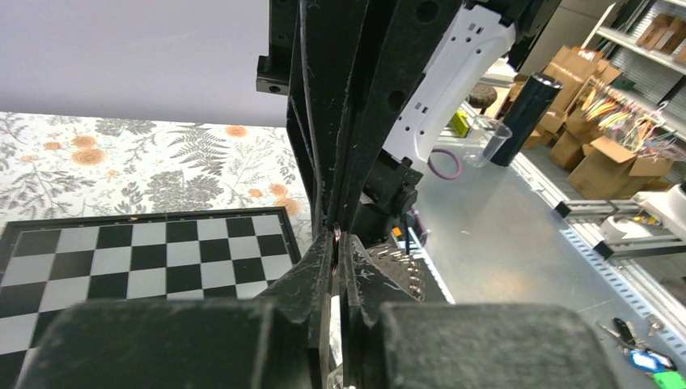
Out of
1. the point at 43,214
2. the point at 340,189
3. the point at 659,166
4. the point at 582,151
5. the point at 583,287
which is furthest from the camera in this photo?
the point at 582,151

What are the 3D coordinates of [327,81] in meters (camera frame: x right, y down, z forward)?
(-0.006, -0.042, 0.127)

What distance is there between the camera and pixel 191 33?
0.571 meters

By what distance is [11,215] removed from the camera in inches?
16.19

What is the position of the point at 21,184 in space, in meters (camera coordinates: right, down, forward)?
(-0.421, -0.018, 0.448)

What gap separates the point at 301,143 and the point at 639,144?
314.1cm

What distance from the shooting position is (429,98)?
1.373 feet

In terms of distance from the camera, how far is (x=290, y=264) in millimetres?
439

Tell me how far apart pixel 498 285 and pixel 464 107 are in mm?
708

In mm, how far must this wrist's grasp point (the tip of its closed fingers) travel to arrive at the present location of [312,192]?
37

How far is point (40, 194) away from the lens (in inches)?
17.45

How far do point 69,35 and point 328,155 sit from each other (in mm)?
605

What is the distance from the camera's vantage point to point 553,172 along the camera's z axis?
2.865 metres

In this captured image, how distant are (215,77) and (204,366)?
2.238ft

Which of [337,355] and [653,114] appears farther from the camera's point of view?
[653,114]

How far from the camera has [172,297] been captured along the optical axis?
36.7 cm

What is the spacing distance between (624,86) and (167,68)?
413.6 centimetres

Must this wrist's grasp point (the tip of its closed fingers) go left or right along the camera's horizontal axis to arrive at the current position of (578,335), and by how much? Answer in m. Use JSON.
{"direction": "right", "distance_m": 0.023}

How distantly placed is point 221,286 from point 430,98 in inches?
12.92

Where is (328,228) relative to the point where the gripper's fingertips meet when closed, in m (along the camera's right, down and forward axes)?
(-0.005, -0.005, 0.006)

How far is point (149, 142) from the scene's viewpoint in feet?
1.881

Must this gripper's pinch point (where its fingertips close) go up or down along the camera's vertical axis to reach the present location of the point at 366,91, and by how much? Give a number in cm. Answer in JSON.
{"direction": "up", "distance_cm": 5.9}

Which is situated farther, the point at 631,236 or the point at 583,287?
the point at 631,236

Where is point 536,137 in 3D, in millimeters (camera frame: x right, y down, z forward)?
(1764, -557, 3173)

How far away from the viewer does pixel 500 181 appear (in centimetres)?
77.4

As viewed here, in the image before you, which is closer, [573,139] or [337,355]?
[337,355]

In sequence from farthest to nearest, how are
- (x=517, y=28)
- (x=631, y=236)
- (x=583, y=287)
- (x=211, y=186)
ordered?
(x=631, y=236) → (x=583, y=287) → (x=211, y=186) → (x=517, y=28)
